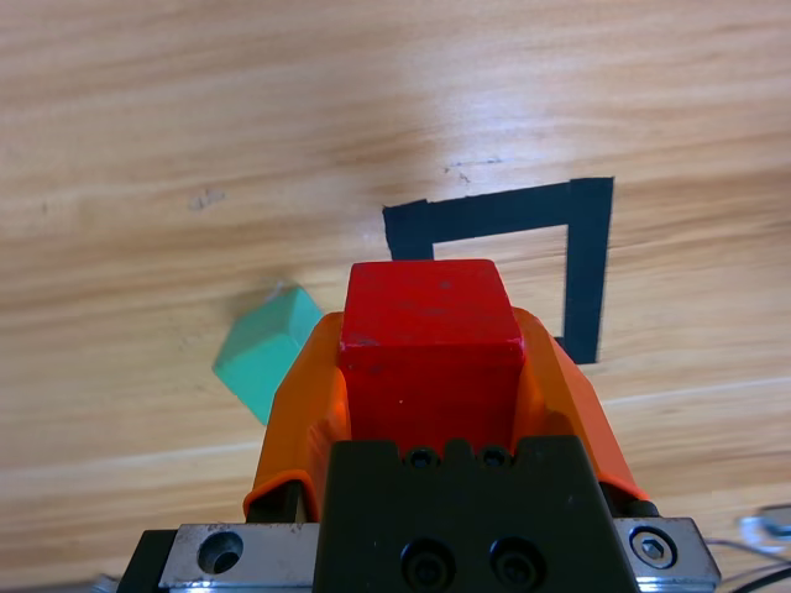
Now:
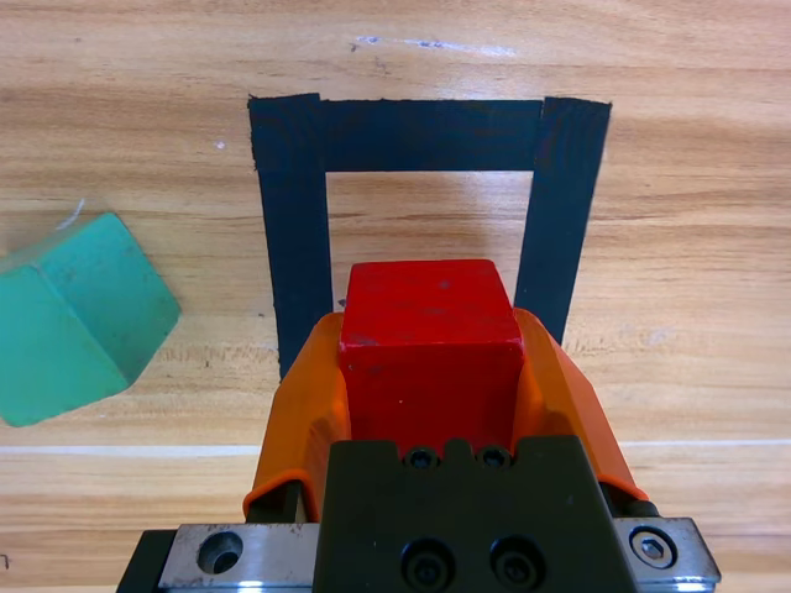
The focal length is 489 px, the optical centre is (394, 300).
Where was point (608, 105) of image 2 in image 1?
[612, 178]
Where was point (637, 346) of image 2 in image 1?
[655, 325]
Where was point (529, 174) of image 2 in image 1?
[565, 226]
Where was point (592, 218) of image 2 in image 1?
[610, 247]
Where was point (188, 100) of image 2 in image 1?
[346, 214]
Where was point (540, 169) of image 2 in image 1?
[572, 223]
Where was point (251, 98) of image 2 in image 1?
[384, 207]
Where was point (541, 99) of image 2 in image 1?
[567, 181]
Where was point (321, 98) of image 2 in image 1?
[428, 201]
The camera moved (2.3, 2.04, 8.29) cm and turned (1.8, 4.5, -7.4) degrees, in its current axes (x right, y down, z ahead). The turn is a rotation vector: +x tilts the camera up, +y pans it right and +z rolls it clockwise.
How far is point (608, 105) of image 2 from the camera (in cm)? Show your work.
Match in image 1: (612, 178)
Lens distortion: small
With the camera's turn undone = (612, 178) rotated by (-1.8, -4.5, 7.4) degrees = (579, 223)
Parallax in y = 223 − 105 = 118 px
Pixels from centre = 223 − 300 = -77 px
Depth = (focal length × move down − pixels from centre × move ahead) ÷ parallax = (489 × 2.04 − (-77) × 8.29) ÷ 118 = (997.56 − (-638.33)) ÷ 118 = 1635.89 ÷ 118 = 13.9 cm
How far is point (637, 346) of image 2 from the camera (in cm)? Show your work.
Match in image 1: (655, 325)
Lens distortion: small
With the camera's turn undone = (655, 325) rotated by (-1.8, -4.5, 7.4) degrees = (602, 369)
Parallax in x = 602 − 637 = -35 px
Pixels from centre = 602 − 394 = 208 px
Depth = (focal length × move right − pixels from centre × move ahead) ÷ parallax = (489 × 2.3 − 208 × 8.29) ÷ (-35) = (1124.7 − 1724.32) ÷ (-35) = -599.62 ÷ (-35) = 17.1 cm
